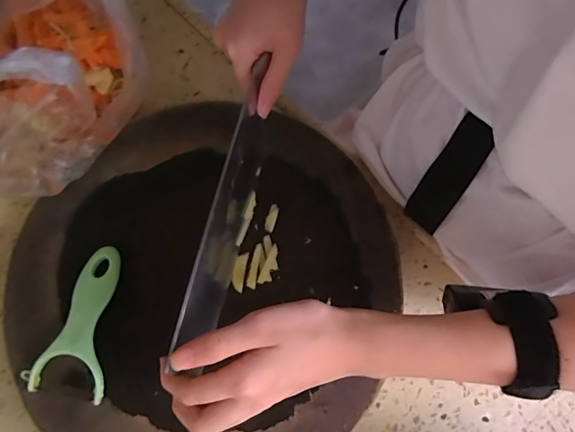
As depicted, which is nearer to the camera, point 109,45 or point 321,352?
point 321,352

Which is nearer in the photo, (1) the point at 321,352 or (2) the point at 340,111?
(1) the point at 321,352

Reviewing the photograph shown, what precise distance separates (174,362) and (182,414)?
46 millimetres

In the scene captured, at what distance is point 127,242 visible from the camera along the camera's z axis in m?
0.387

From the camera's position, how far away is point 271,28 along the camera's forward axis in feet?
1.033

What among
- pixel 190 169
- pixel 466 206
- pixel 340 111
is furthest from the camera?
pixel 340 111

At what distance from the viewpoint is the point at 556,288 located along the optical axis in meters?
0.311

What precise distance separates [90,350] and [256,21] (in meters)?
0.283

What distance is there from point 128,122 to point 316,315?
0.885ft

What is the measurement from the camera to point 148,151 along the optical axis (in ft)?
1.339

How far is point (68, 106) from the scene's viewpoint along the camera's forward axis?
0.397m

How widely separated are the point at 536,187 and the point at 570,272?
8.9 centimetres

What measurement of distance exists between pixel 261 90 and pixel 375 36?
140.3 cm

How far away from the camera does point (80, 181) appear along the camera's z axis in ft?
1.293

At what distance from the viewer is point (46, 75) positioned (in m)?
0.332

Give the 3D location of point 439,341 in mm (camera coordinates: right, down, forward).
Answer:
(89, 74, 250)

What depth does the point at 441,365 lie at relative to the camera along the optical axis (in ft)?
0.834

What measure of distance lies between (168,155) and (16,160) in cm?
13.2

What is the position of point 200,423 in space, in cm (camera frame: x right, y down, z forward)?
(-5.4, 12.9, 26.5)

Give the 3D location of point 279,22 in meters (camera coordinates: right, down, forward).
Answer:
(-0.006, -0.143, 0.315)

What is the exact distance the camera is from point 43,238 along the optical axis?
1.254 feet

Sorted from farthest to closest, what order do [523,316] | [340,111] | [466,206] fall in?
[340,111] > [466,206] > [523,316]

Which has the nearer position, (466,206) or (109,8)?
(466,206)
